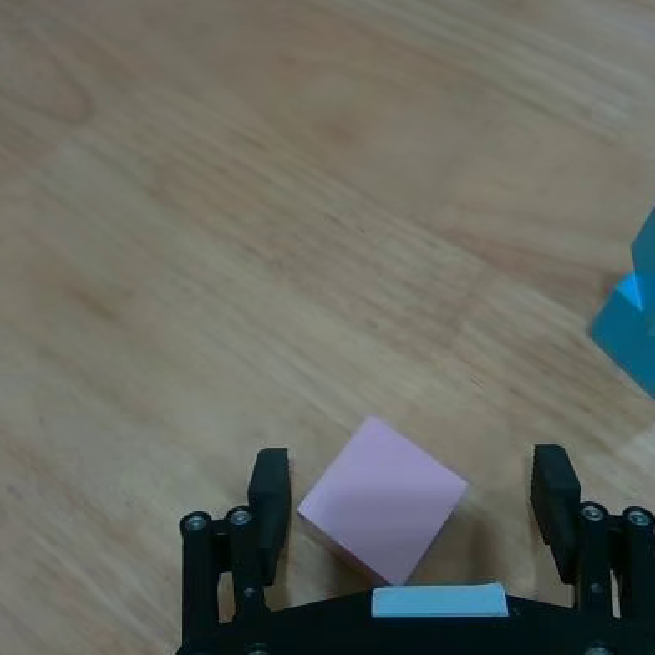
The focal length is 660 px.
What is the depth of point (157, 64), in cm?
27.8
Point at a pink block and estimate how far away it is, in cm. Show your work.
Position in the image: (386, 497)
Endpoints: (332, 463), (433, 537)
Apparent size = √((433 − 332)² + (537 − 463)²) = 125 px
Real size ≈ 2.9 cm
Depth = focal length × real size / apparent size = 660 × 2.9 / 125 = 15.3 cm
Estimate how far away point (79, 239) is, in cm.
23.2
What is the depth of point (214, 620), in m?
0.124
